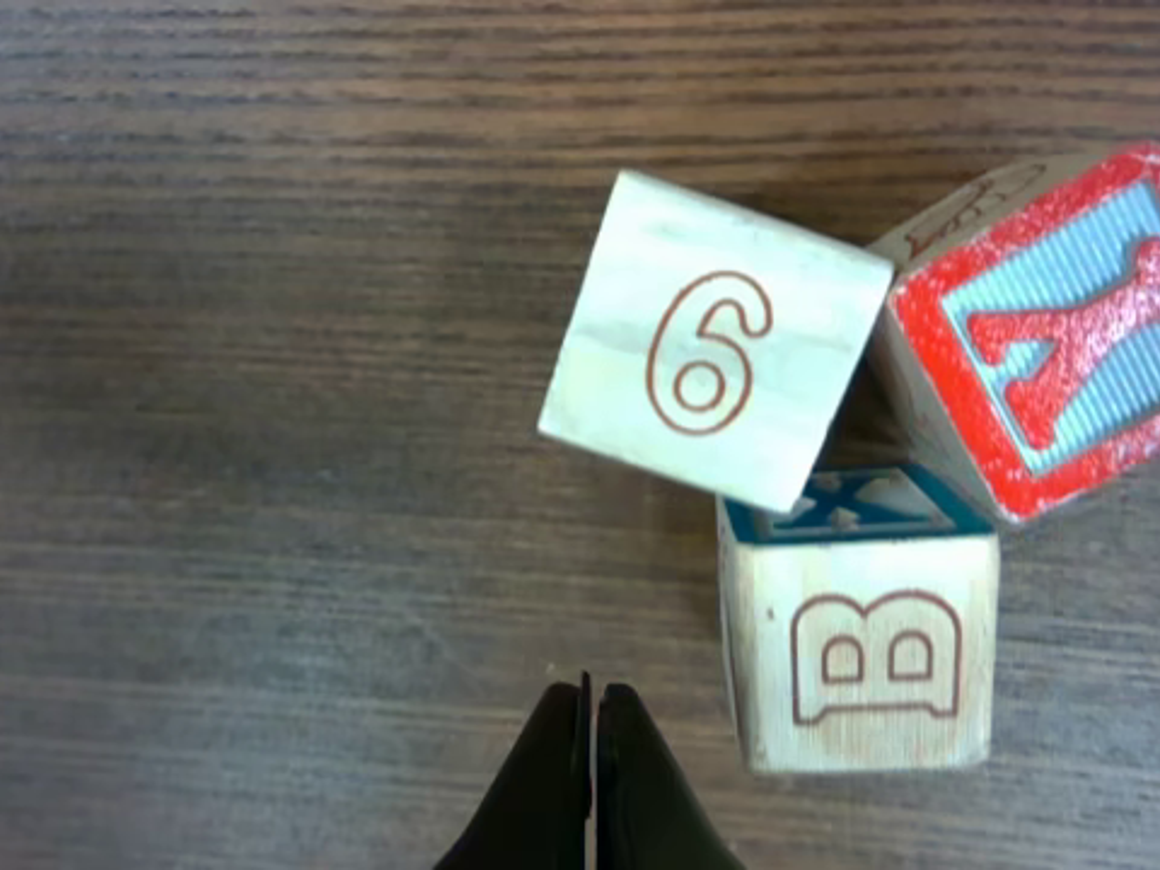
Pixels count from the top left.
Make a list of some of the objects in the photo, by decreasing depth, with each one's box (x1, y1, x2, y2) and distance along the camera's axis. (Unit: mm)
- wooden alphabet block: [718, 464, 998, 773]; 89 mm
- wooden alphabet block: [539, 172, 892, 510]; 83 mm

